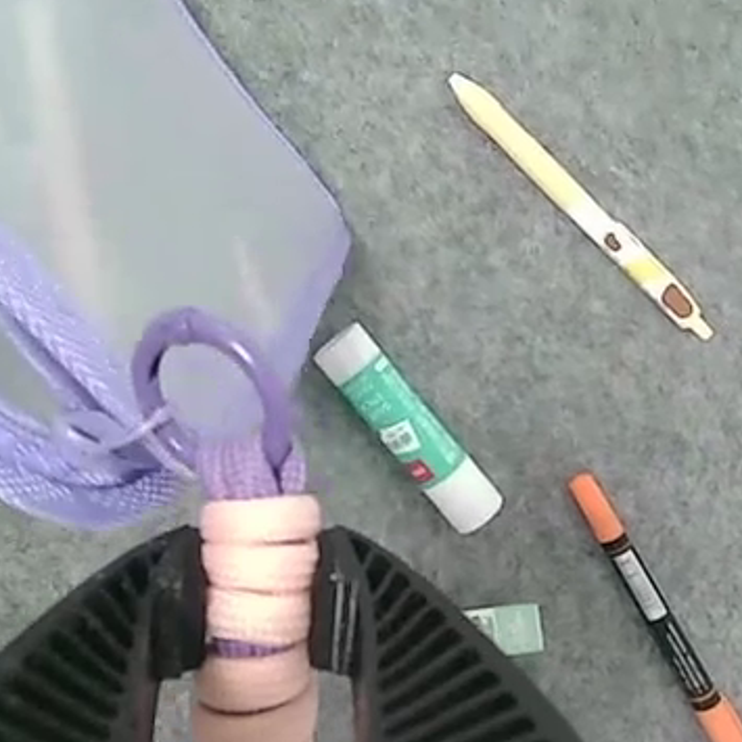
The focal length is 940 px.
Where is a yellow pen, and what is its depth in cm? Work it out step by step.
Pixel: (582, 205)
Opposite edges: (449, 77), (711, 335)
Span in pixels = sqrt((711 - 449)**2 + (335 - 77)**2) = 368 px
Actual span ~ 14.5 cm
Distance from the camera = focal length * actual span / span in pixels = 940 * 14.5 / 368 = 37.0 cm
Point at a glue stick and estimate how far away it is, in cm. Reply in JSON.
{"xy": [404, 425], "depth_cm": 31.5}
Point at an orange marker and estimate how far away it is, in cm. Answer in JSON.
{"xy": [667, 636], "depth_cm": 34.4}
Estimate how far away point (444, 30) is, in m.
0.360
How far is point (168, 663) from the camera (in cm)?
11.5
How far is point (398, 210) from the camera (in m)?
0.344
